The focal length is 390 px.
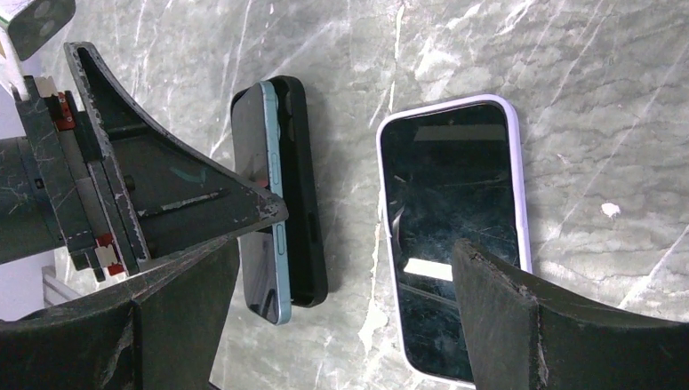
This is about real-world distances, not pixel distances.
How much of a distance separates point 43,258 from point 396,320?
1.851 ft

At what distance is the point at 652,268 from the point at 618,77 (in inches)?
3.32

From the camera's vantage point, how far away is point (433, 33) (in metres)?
0.20

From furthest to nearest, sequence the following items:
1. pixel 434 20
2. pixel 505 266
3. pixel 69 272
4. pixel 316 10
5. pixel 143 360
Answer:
pixel 69 272 > pixel 316 10 > pixel 434 20 > pixel 505 266 > pixel 143 360

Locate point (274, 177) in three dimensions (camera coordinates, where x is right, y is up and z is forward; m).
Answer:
(-0.042, 0.011, 0.236)

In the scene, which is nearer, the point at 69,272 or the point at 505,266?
the point at 505,266

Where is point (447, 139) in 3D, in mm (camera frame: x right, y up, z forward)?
(53, 28, 195)

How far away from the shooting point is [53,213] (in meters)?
0.17

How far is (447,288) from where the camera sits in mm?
205

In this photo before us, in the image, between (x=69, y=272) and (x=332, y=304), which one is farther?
(x=69, y=272)

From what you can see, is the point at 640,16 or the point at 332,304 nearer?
the point at 640,16

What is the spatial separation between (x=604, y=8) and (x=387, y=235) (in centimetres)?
14.9

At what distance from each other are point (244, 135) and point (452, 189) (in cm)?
14.6

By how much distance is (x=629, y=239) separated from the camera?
0.540ft

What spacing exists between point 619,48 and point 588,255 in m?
0.09

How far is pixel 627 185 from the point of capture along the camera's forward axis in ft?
0.54

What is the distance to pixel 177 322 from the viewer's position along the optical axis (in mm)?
101

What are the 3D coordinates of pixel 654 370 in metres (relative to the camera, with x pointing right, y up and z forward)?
(0.041, -0.023, 0.049)

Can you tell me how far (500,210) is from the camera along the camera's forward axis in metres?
0.18

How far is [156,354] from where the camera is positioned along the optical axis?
0.298 feet

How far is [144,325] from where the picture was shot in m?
0.09

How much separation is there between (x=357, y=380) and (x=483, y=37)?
0.742 feet

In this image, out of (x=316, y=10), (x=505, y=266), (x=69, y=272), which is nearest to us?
(x=505, y=266)
